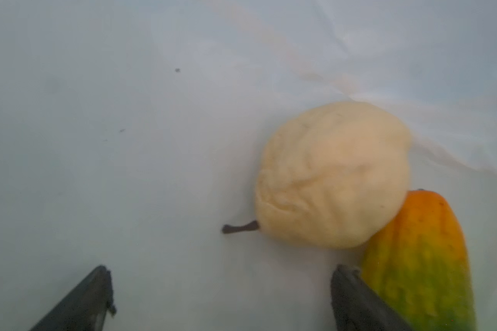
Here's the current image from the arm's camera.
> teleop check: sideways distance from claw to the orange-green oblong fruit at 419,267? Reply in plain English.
Measured left/right from the fingertips, the orange-green oblong fruit at 419,267 sits 8.2 cm right.
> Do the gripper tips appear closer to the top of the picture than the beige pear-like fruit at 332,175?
No.
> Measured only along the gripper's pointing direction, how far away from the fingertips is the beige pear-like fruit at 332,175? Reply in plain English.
The remaining forward travel before the fingers are even with the beige pear-like fruit at 332,175 is 2.6 cm.
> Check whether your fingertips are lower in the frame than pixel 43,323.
No.
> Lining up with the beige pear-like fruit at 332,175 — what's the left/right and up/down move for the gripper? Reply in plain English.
In the plane normal to the approach direction, the tool must move to align with the beige pear-like fruit at 332,175 by 4.8 cm right and 2.3 cm up.
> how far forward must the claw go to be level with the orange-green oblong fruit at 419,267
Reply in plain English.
For the fingertips to be even with the orange-green oblong fruit at 419,267, the arm must advance 0.8 cm.
